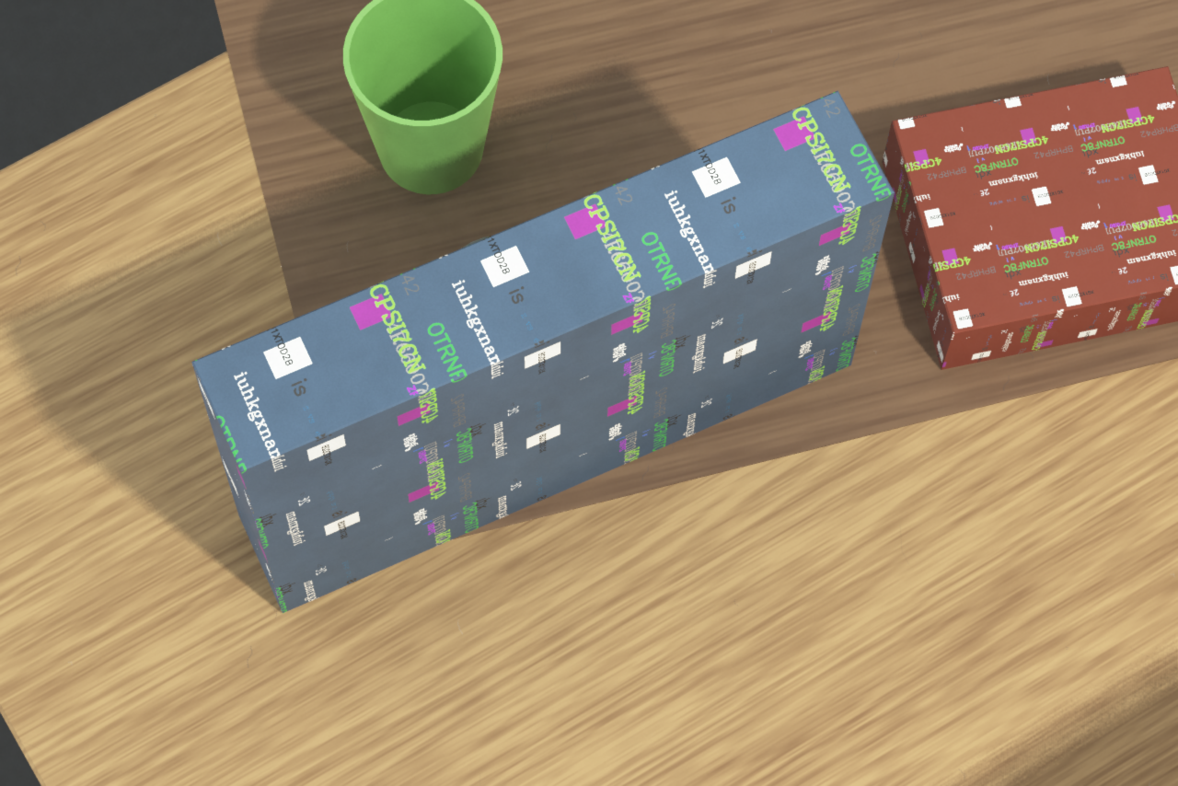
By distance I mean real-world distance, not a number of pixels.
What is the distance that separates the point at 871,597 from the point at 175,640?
1.107 feet

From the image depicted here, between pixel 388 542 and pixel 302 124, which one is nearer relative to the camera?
pixel 388 542

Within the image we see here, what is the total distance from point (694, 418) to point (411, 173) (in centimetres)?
19.0

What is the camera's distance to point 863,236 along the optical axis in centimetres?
133.4

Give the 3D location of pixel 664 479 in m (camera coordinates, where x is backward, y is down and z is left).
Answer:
(-1.471, 0.043, -0.037)

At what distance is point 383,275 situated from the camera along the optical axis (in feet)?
4.950

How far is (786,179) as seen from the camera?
1303 millimetres

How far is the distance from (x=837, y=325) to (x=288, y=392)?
296 mm

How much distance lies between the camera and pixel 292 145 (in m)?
1.534

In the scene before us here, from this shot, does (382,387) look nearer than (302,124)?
Yes

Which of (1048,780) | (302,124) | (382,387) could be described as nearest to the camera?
(382,387)

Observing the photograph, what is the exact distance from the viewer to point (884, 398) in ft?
4.880

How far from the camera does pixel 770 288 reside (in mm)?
1341

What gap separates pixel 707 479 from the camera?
147.2cm

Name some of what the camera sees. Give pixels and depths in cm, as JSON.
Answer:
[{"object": "box", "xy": [548, 351], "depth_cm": 128.7}]

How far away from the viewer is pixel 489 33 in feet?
4.757

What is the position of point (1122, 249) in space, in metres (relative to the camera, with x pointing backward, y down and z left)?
(-1.464, -0.070, -0.261)

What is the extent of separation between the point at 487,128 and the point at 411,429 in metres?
0.245
